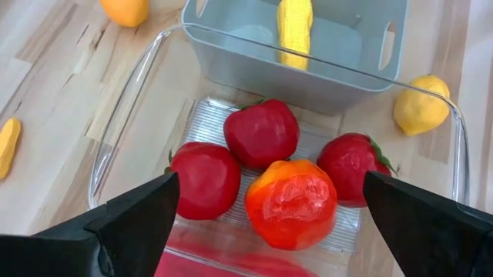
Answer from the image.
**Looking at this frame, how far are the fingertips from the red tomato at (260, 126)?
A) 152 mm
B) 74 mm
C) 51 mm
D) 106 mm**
D)

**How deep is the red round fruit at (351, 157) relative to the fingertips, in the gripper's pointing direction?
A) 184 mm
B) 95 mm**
B)

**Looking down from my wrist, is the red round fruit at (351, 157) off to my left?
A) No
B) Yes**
A)

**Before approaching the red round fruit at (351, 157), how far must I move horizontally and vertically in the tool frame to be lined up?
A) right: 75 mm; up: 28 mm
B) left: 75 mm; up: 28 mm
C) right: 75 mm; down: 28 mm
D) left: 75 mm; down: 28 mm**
C)

